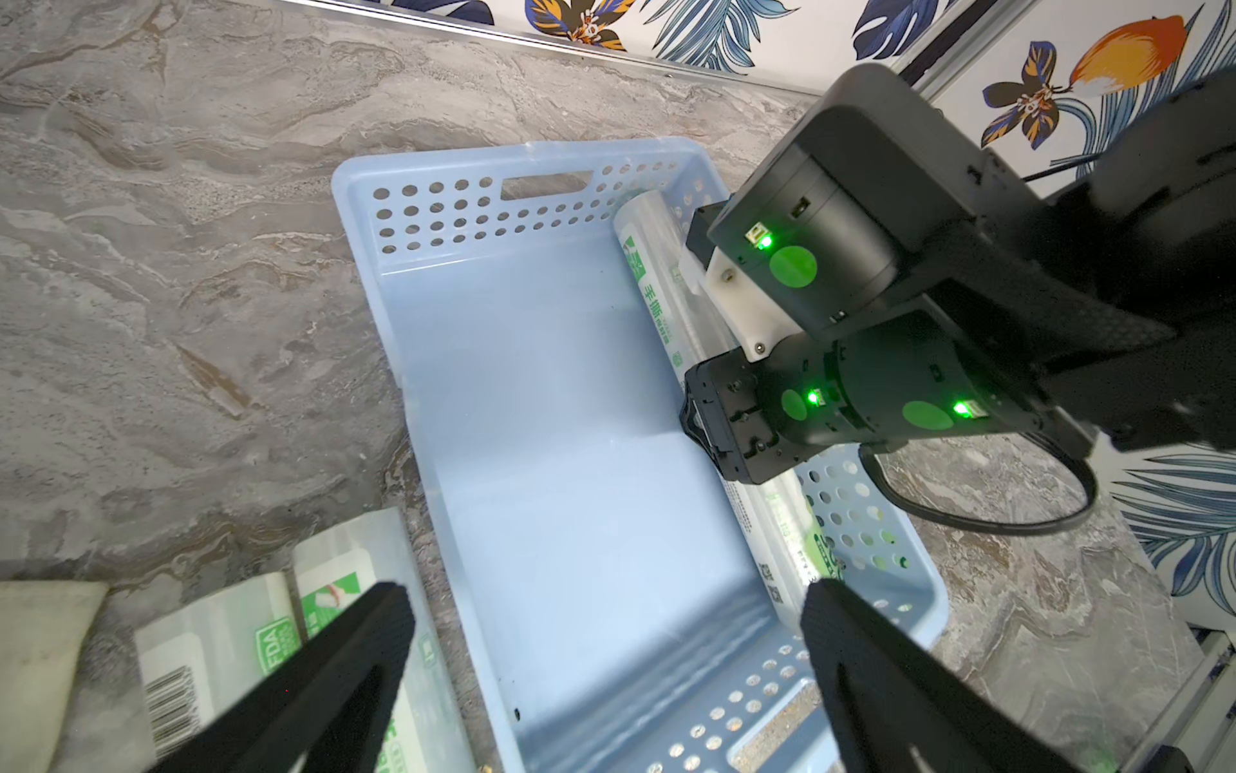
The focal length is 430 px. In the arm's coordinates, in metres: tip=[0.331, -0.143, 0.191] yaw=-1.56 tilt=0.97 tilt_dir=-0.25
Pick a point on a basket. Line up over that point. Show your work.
Basket: pixel (637, 658)
Going straight down, the gripper lands at: (497, 599)
Error right in the image ≈ 0.088 m
Error up in the image ≈ -0.030 m
Image right, in the arm's axes = (cos(yaw), sin(yaw)) = (cos(-1.56), sin(-1.56)) = (0.011, -1.000)
Image up, in the arm's axes = (-sin(yaw), cos(yaw)) = (1.000, 0.011)
Move = error right × image right + error up × image up = 0.088 × (0.011, -1.000) + (-0.030) × (1.000, 0.011) = (-0.029, -0.088) m
Goal = tip + move = (0.331, -0.143) + (-0.029, -0.088) = (0.302, -0.231) m
Distance to move = √((-0.029)² + (-0.088)²) = 0.093 m
Lined up to begin with (within 0.02 m)? 0.093 ≥ 0.02, so no
